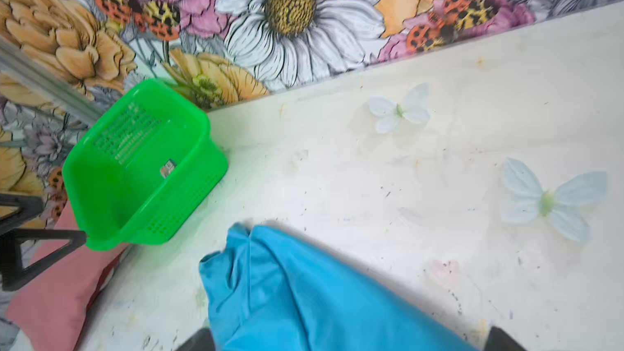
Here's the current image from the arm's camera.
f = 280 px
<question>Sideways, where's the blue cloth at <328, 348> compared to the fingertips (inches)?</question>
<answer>For the blue cloth at <328, 348>: 0.8 in left.</answer>
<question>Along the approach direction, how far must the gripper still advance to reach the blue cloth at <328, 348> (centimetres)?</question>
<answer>Roughly 13.6 cm.</answer>
